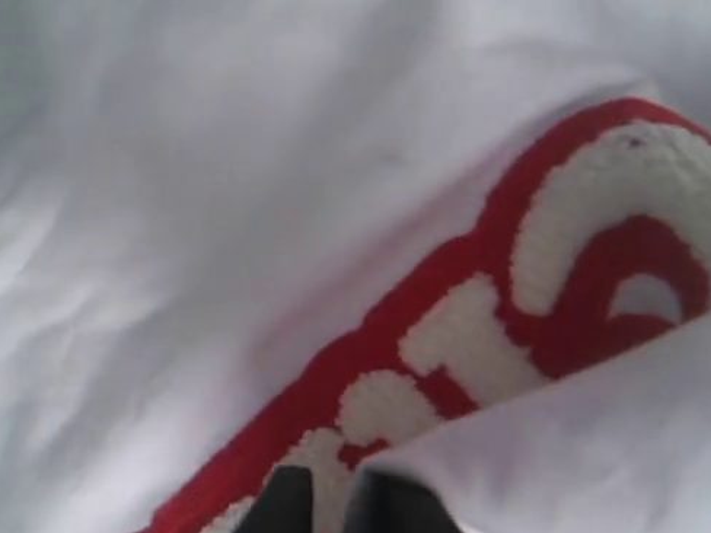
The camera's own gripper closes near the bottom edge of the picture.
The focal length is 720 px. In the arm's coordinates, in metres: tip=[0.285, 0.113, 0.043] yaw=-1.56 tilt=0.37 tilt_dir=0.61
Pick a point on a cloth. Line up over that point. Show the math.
Cloth: pixel (44, 441)
Going straight down, the gripper lands at: (379, 448)
Error right in the picture ≈ -0.086 m
Error up in the picture ≈ -0.004 m
Picture right, in the arm's axes = (cos(yaw), sin(yaw)) = (cos(-1.56), sin(-1.56)) = (0.011, -1.000)
Picture up, in the arm's axes = (-sin(yaw), cos(yaw)) = (1.000, 0.011)
Move = error right × picture right + error up × picture up = -0.086 × (0.011, -1.000) + (-0.004) × (1.000, 0.011) = (-0.005, 0.086) m
Goal = tip + move = (0.285, 0.113) + (-0.005, 0.086) = (0.280, 0.199) m
Distance to move = √((-0.005)² + 0.086²) = 0.086 m
Already lined up (within 0.02 m)? 0.086 ≥ 0.02, so no
